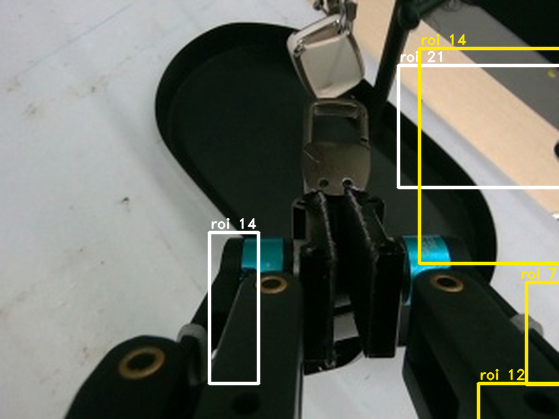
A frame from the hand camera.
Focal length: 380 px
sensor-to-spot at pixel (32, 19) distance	37.2 cm
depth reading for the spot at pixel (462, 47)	112.4 cm
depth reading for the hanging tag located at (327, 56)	22.8 cm
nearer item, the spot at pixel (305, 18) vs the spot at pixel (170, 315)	the spot at pixel (170, 315)
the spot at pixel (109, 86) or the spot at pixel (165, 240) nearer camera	the spot at pixel (165, 240)
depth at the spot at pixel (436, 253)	8.4 cm
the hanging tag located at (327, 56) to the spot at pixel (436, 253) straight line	17.7 cm
